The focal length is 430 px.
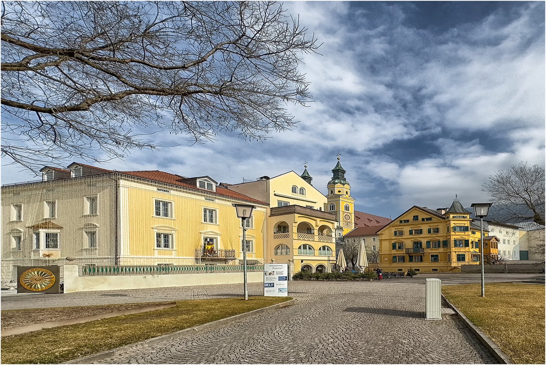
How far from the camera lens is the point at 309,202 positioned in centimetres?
5147

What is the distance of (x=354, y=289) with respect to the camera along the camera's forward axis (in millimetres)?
24703

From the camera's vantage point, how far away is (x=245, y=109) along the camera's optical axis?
9.17 metres

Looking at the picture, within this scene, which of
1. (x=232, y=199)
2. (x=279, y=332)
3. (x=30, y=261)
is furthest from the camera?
(x=232, y=199)

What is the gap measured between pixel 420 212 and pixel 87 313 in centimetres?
6482

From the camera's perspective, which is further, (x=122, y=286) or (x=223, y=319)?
(x=122, y=286)

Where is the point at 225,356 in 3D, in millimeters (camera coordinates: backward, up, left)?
(-7105, -2867, 777)

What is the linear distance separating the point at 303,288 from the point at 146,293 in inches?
370

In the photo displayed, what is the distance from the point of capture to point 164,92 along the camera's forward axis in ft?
28.0

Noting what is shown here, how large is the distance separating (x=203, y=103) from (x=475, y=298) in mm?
12592

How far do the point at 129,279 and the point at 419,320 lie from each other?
712 inches

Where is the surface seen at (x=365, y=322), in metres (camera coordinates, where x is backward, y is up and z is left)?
(-10.63, -3.47, -2.28)

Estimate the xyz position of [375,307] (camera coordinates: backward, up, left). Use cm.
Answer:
(-1416, -410, -337)

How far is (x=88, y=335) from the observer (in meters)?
8.59

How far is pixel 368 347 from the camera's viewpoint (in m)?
7.64

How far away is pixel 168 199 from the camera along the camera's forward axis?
32406mm

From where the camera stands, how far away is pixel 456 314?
11.8 meters

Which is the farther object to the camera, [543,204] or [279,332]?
[543,204]

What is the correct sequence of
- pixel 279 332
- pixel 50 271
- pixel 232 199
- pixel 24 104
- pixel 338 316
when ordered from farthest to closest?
pixel 232 199, pixel 50 271, pixel 338 316, pixel 279 332, pixel 24 104

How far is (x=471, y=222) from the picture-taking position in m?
68.8

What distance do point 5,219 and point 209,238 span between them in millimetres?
14977

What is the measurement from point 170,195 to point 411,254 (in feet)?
159

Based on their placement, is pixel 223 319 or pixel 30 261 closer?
pixel 223 319
